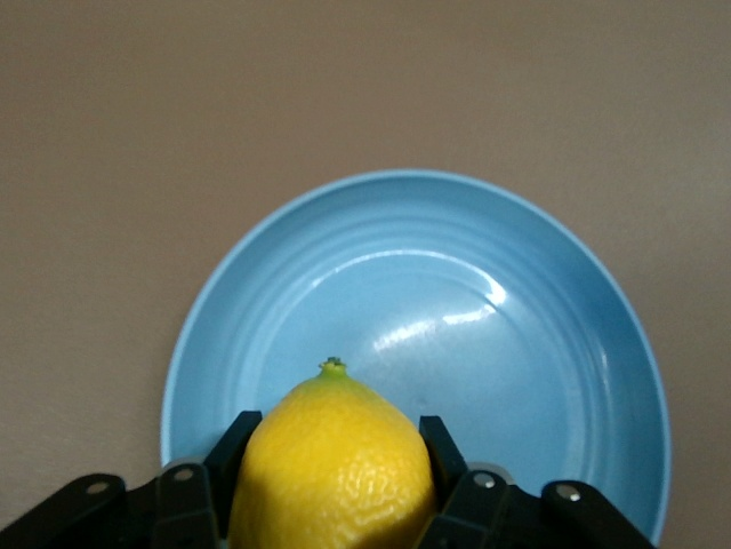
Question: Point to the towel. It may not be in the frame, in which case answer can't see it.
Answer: can't see it

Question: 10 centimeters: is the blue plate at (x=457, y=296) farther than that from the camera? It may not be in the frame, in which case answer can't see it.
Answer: yes

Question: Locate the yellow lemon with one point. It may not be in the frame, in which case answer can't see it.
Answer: (x=331, y=469)

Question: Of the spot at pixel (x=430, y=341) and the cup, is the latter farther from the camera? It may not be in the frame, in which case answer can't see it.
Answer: can't see it

